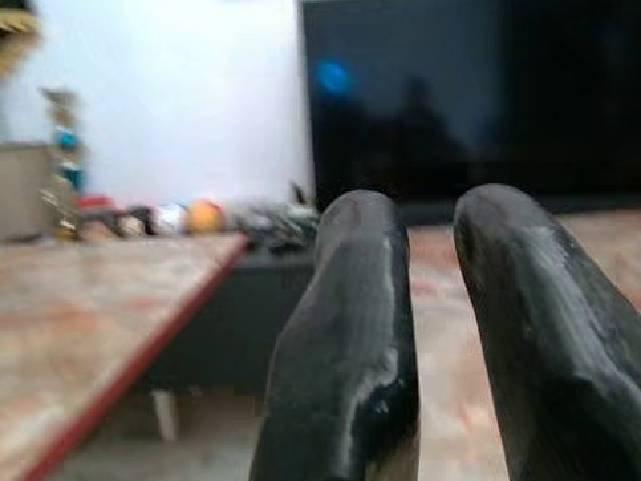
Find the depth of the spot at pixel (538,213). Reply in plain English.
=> The spot at pixel (538,213) appears at a camera distance of 8.2 centimetres.
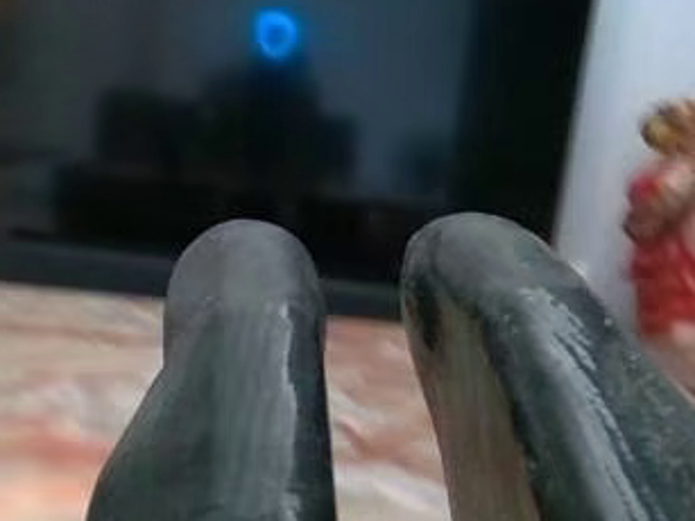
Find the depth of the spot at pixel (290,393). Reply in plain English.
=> The spot at pixel (290,393) appears at a camera distance of 7.1 centimetres.
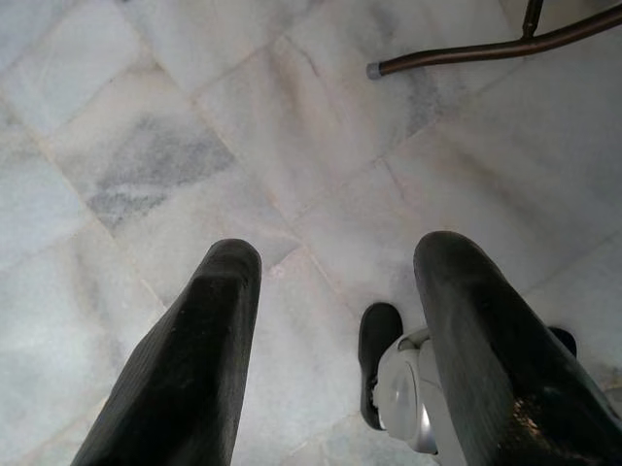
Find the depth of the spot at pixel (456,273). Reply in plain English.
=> The spot at pixel (456,273) appears at a camera distance of 8.4 centimetres.
